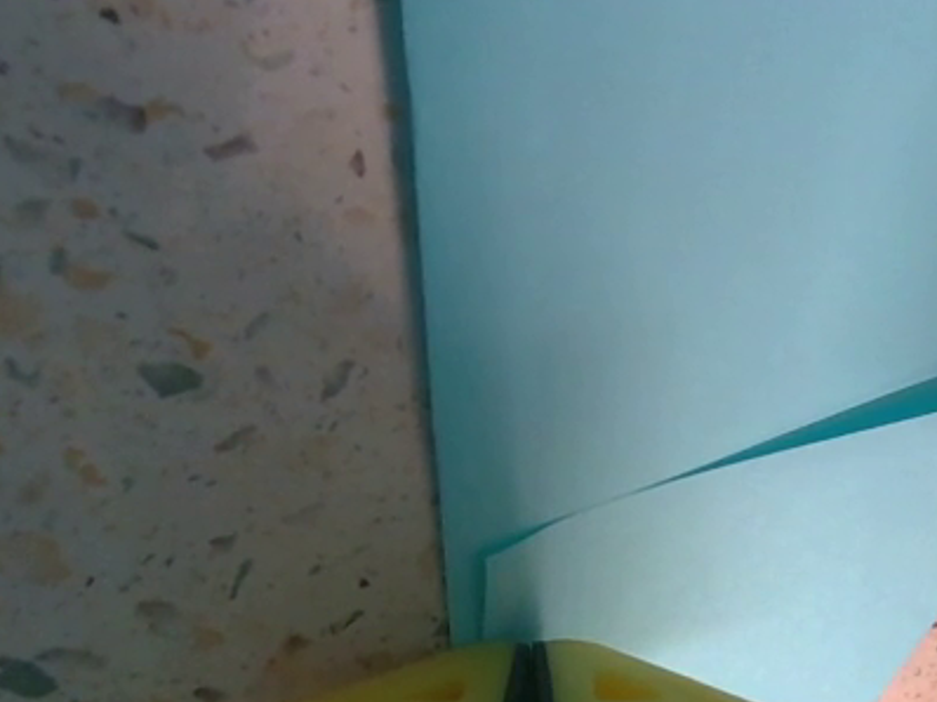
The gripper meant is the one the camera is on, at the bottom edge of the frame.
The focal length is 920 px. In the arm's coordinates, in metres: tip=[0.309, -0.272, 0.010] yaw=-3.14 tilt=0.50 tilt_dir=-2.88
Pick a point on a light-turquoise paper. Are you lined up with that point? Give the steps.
Light-turquoise paper: at (789, 69)
Where the gripper would land: (523, 675)
Error right in the image ≈ 0.027 m
Error up in the image ≈ 0.059 m
Image right, in the arm's axes = (cos(yaw), sin(yaw)) = (cos(-3.14), sin(-3.14)) = (-1.000, -0.002)
Image up, in the arm's axes = (-sin(yaw), cos(yaw)) = (0.002, -1.000)
Move = error right * image right + error up * image up = 0.027 * (-1.000, -0.002) + 0.059 * (0.002, -1.000) = (-0.027, -0.059) m
Goal = tip + move = (0.309, -0.272) + (-0.027, -0.059) = (0.282, -0.331) m
Distance to move = sqrt((-0.027)^2 + (-0.059)^2) = 0.065 m
Lined up (within 0.02 m)? 0.065 >= 0.02, so no
